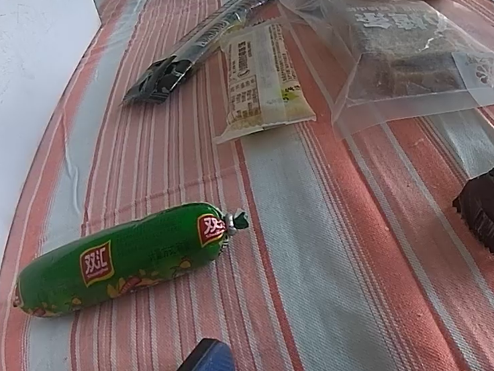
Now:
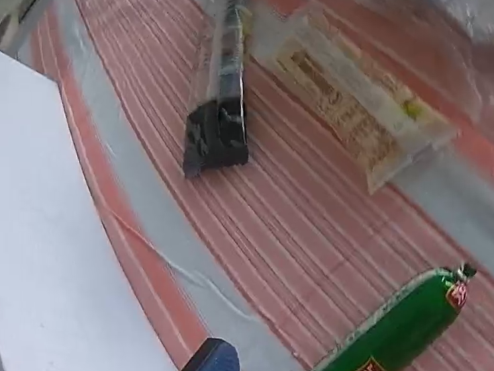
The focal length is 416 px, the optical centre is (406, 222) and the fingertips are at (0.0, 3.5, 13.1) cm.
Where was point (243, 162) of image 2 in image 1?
[160, 103]
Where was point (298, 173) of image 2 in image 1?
[187, 123]
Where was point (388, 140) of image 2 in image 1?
[255, 107]
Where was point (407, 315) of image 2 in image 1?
[157, 226]
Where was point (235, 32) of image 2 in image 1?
[222, 25]
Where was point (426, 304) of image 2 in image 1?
[177, 222]
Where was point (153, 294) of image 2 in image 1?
[40, 172]
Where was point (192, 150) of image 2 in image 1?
[137, 85]
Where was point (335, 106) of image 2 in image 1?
[239, 78]
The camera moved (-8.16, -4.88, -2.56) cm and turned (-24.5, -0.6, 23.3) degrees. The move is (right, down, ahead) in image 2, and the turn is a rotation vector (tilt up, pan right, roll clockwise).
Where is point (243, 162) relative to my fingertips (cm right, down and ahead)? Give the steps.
Same point in image 1: (160, 103)
Lens distortion: too large to triangulate
Estimated depth ≈ 18.3 cm
Right of the camera ≈ -7.6 cm
Down from the camera ≈ -2.8 cm
From the fingertips = (right, down, depth) - fingertips = (-7.6, -2.8, 18.3) - (0.0, 3.5, 13.1) = (-7.6, -6.3, 5.2) cm
Between the fingers? no
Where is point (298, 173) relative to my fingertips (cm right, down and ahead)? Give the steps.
Same point in image 1: (187, 123)
Lens distortion: too large to triangulate
Estimated depth ≈ 17.7 cm
Right of the camera = (x - centre x) × depth / focal length = (298 - 406) × 17.7 / 416 = -4.6 cm
Down from the camera = (y - centre y) × depth / focal length = (173 - 222) × 17.7 / 416 = -2.1 cm
From the fingertips = (right, down, depth) - fingertips = (-4.6, -2.1, 17.7) - (0.0, 3.5, 13.1) = (-4.6, -5.6, 4.6) cm
Between the fingers? no
